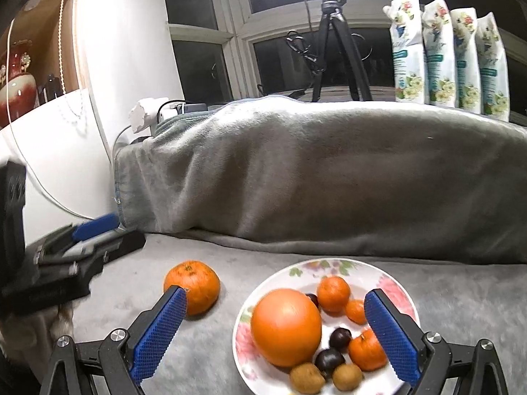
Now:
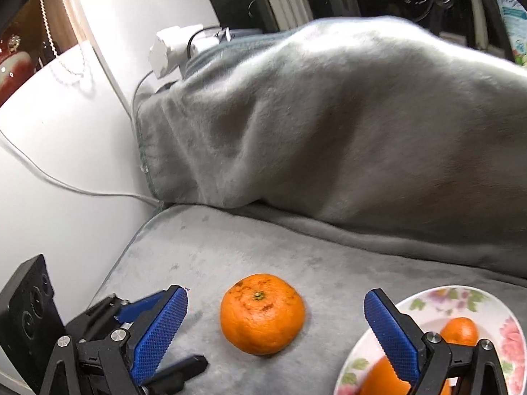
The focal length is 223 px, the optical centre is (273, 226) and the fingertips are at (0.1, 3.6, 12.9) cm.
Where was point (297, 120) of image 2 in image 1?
[214, 164]
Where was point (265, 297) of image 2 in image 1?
[191, 268]
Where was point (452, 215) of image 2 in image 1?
[317, 212]
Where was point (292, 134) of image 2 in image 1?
[212, 173]
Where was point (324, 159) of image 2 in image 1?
[232, 188]
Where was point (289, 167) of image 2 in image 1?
[211, 195]
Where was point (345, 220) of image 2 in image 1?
[252, 232]
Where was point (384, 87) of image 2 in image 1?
[258, 140]
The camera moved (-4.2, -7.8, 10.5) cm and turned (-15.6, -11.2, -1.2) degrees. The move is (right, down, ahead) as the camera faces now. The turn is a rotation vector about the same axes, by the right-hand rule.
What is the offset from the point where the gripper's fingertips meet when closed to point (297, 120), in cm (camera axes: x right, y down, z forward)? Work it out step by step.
Same point in image 1: (214, 164)
Lens distortion: too large to triangulate
Estimated depth ≈ 15.8 cm
Right of the camera ≈ 1.9 cm
Down from the camera ≈ -8.2 cm
Offset = (right, down, depth) - fingertips = (1.9, -8.2, 15.8) - (0.1, 3.6, 12.9) = (1.8, -11.8, 2.9) cm
Would the fingertips close on that exact spot? no
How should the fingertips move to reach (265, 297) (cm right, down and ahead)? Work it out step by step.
Same point in image 1: (191, 268)
Lens distortion: small
With the camera's turn undone = (191, 268) rotated by (15.6, 11.2, 1.2) degrees = (238, 205)
Disparity in y = 205 - 297 = -92 px
Pixels from centre = 205 - 226 = -21 px
Depth = (focal length * move down - pixels from centre * move ahead) / disparity = (223 * (-7.8) - (-21) * 10.5) / (-92) = (-1739.4 - (-220.5)) / (-92) = -1518.9 / (-92) = 16.5 cm
Right of the camera ≈ -0.7 cm
Down from the camera ≈ 5.4 cm
Offset = (right, down, depth) - fingertips = (-0.7, 5.4, 16.5) - (0.1, 3.6, 12.9) = (-0.8, 1.8, 3.6) cm
Would the fingertips close on that exact spot? no
